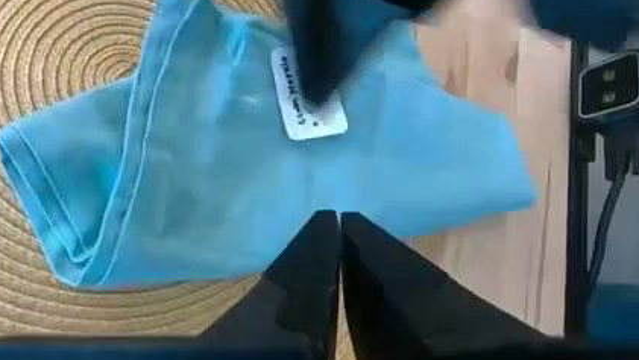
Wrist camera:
The estimated distance from the napkin at x=258, y=167 to the spot at x=82, y=324 is 100 mm.
The scene depth at the napkin at x=258, y=167 is 234 mm.
The segment joining the spot at x=82, y=8 and the spot at x=50, y=313 has a length of 139 mm.
Between the spot at x=50, y=313 and the spot at x=82, y=8, the one that comes first in depth is the spot at x=50, y=313.
